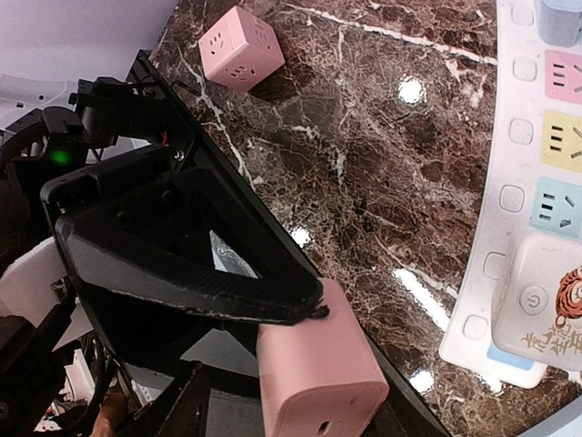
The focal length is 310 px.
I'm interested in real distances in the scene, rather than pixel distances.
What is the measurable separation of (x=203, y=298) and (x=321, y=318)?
0.032 metres

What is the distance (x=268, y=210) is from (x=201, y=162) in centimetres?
12.5

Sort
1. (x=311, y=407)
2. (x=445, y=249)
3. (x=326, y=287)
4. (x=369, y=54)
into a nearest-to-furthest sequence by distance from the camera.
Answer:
(x=311, y=407), (x=326, y=287), (x=445, y=249), (x=369, y=54)

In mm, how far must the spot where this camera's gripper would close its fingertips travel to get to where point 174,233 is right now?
66

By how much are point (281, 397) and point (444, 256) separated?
186 mm

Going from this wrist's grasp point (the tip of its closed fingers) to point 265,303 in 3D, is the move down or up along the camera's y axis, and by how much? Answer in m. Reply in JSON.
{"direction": "up", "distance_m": 0.031}

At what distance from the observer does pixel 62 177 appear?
99 millimetres

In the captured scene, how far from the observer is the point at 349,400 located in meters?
0.064

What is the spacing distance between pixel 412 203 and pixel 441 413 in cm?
17.6

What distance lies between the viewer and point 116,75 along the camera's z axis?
0.515 meters

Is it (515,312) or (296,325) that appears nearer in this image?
(296,325)

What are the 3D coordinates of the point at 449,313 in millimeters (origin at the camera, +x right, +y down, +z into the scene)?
(124, 70, 202)

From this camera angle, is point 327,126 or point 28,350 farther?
point 327,126

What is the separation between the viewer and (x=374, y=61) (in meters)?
0.234

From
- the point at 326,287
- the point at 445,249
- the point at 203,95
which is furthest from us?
the point at 203,95

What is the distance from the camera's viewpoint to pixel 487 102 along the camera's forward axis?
7.09 inches

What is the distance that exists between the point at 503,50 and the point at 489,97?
4.0cm

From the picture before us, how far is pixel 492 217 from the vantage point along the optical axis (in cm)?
16.0

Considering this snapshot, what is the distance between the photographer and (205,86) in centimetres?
37.1

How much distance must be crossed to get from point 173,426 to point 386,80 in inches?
10.19

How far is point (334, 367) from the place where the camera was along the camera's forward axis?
2.54 inches

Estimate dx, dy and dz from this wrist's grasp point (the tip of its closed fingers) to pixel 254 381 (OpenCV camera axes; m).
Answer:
(-0.011, 0.010, 0.016)

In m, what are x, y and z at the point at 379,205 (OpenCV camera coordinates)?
(0.076, -0.011, 0.237)

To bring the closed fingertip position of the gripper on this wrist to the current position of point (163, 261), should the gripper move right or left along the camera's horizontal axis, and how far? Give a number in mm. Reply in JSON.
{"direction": "left", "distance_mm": 34}

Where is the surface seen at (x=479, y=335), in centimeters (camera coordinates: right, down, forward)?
(12.6, 7.4, 16.3)

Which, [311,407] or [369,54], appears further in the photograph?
[369,54]

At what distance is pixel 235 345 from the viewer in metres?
0.338
